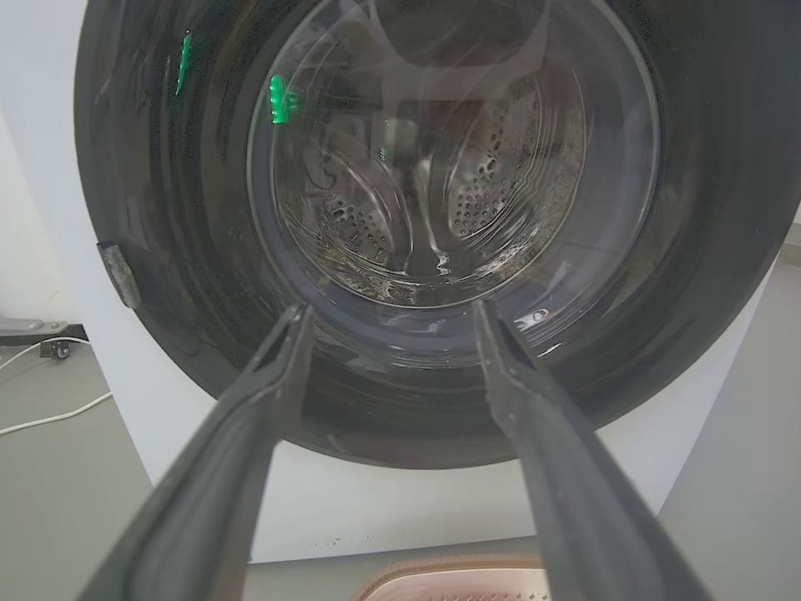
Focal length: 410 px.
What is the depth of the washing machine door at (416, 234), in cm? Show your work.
True span ≈ 49.0 cm
Endpoints: (96, 234), (786, 234)
Apparent span = 786 − 96 = 690 px
Depth = focal length × true span ÷ apparent span = 410 × 49.0 ÷ 690 = 29.1 cm
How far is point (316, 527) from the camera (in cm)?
47.2
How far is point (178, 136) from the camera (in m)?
0.256
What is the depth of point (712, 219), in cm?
29.7
